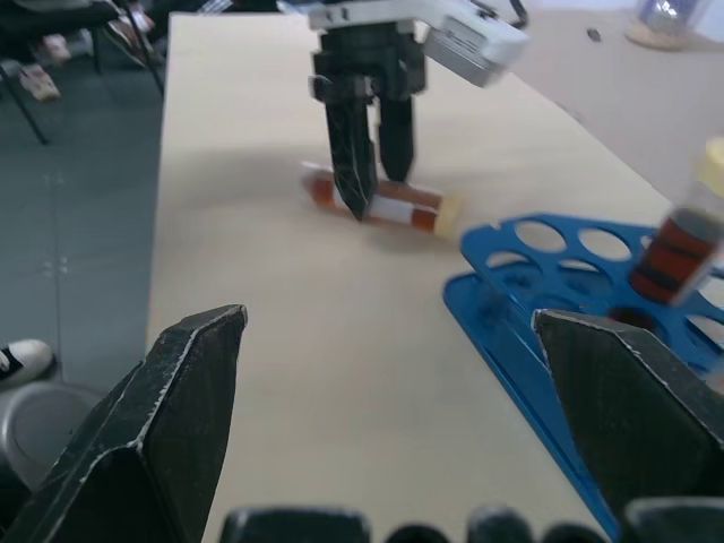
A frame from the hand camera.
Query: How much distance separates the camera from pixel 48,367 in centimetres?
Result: 97.2 cm
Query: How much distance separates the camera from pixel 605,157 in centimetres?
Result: 39.5 cm
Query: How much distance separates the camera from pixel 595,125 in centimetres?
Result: 45.4 cm
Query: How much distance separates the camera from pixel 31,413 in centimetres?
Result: 33.2 cm
